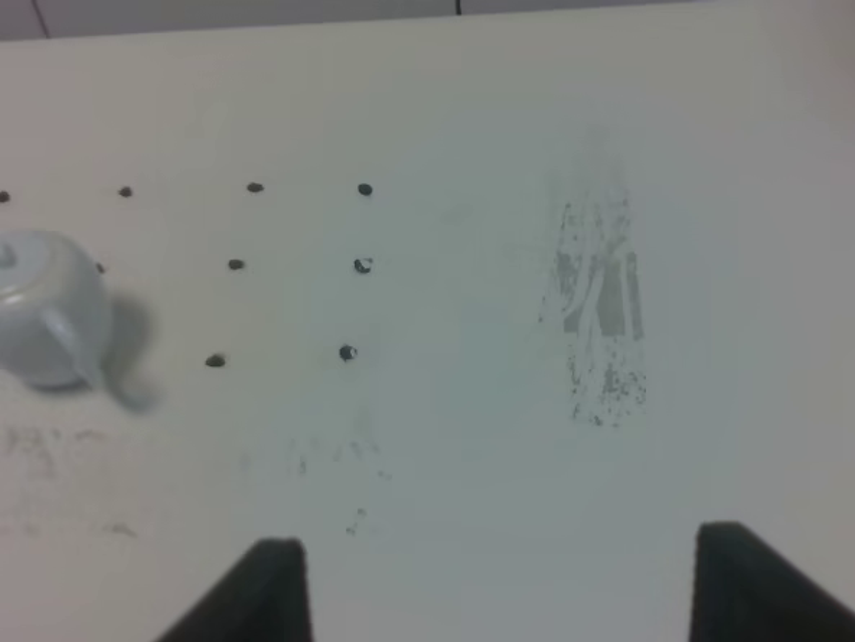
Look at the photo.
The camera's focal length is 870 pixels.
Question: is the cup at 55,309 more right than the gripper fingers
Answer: no

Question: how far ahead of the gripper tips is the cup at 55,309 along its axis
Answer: around 30.4 cm

